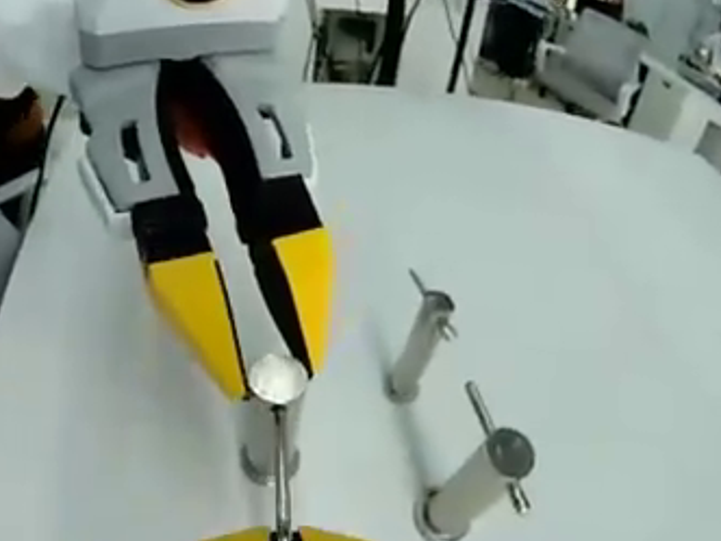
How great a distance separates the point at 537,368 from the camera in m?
0.255

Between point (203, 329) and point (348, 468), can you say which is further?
point (348, 468)

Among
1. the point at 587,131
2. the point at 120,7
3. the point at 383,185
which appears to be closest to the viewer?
the point at 120,7

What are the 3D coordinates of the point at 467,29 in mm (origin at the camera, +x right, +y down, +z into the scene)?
(467, -951, 1632)

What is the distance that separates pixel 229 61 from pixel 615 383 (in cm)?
27.7

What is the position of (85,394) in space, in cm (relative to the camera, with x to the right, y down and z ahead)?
(-12.9, 5.7, 18.5)

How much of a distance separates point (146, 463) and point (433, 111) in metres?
0.489

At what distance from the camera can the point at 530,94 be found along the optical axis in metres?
2.600

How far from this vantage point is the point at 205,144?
0.604 ft

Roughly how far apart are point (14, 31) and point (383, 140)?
0.335 meters

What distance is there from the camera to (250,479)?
175 mm

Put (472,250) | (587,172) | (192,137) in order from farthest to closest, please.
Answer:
(587,172) → (472,250) → (192,137)

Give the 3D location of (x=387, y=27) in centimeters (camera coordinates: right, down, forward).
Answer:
(7.2, -45.7, 79.0)

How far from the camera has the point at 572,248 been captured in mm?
363

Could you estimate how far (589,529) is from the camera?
18.3 cm

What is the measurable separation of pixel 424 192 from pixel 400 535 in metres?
0.272

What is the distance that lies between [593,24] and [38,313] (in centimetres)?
308.6

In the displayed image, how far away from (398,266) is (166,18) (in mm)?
206

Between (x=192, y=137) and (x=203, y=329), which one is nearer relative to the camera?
(x=203, y=329)

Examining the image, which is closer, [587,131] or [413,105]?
[413,105]

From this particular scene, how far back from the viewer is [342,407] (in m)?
0.211

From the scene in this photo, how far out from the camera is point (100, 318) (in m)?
0.221

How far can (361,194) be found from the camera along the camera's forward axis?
14.01 inches
